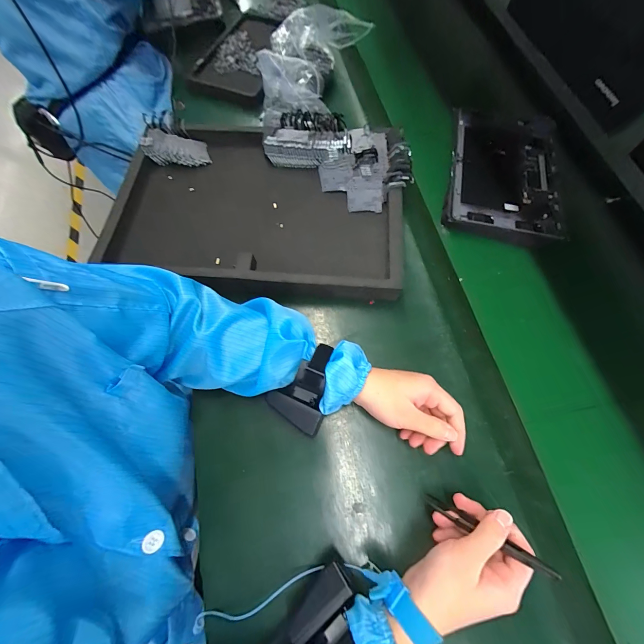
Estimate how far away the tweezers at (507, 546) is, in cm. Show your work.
Edges: (426, 499), (560, 580)
Real size across the line of sight: about 14.8 cm
Size in pixels = sqrt((560 - 426)^2 + (580 - 499)^2) = 157 px
Focal length: about 290 px
Distance = focal length * real size / size in pixels = 290 * 14.8 / 157 = 27.3 cm
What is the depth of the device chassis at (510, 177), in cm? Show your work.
Edges: (502, 119), (502, 240)
Real size across the line of sight: about 19.9 cm
Size in pixels = 240 - 119 = 121 px
Distance = focal length * real size / size in pixels = 290 * 19.9 / 121 = 47.7 cm
